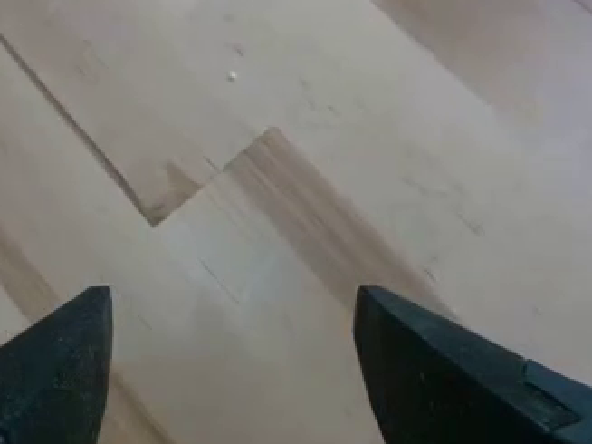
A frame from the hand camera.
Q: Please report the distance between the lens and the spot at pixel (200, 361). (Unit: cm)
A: I'd say 15 centimeters.
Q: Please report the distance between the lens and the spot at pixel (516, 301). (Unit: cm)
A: I'd say 15 centimeters.
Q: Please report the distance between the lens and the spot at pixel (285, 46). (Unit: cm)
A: I'd say 17 centimeters.
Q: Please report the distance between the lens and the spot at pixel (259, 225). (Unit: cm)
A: I'd say 16 centimeters.
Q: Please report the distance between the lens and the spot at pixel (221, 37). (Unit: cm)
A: I'd say 17 centimeters.
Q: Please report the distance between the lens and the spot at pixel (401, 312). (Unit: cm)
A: I'd say 10 centimeters.
